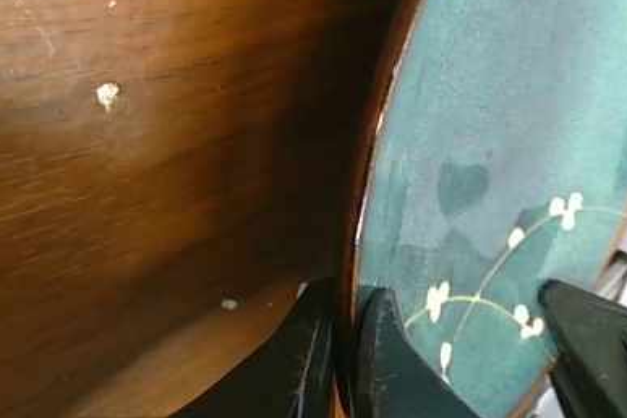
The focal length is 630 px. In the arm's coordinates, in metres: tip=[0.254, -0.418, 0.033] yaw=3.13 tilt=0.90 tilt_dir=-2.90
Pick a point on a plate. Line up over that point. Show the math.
Plate: at (554, 59)
Going straight down, the gripper lands at: (284, 254)
Gap right in the picture ≈ 0.112 m
Gap up in the picture ≈ 0.019 m
Picture right, in the arm's axes = (cos(yaw), sin(yaw)) = (cos(3.13), sin(3.13)) = (-1.000, 0.012)
Picture up, in the arm's axes = (-sin(yaw), cos(yaw)) = (-0.012, -1.000)
Move = gap right × picture right + gap up × picture up = 0.112 × (-1.000, 0.012) + 0.019 × (-0.012, -1.000) = (-0.112, -0.018) m
New position = tip + move = (0.254, -0.418) + (-0.112, -0.018) = (0.142, -0.436) m
Length of the move = √((-0.112)² + (-0.018)²) = 0.113 m
Lined up already (within 0.02 m)? 0.113 ≥ 0.02, so no
